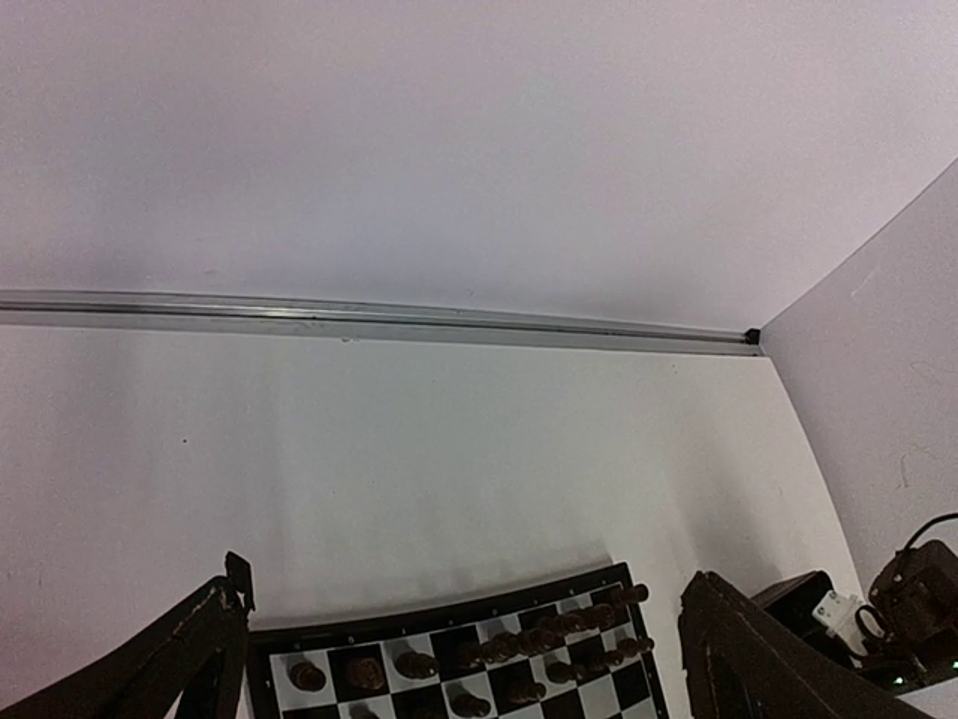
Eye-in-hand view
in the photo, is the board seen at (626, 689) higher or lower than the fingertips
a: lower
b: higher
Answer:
a
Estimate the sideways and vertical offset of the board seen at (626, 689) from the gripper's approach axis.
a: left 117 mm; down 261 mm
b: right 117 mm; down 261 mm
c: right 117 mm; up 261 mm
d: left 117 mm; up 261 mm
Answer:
b
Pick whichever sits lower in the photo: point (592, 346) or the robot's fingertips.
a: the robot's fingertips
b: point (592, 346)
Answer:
a
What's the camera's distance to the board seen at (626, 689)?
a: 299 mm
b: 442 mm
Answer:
a
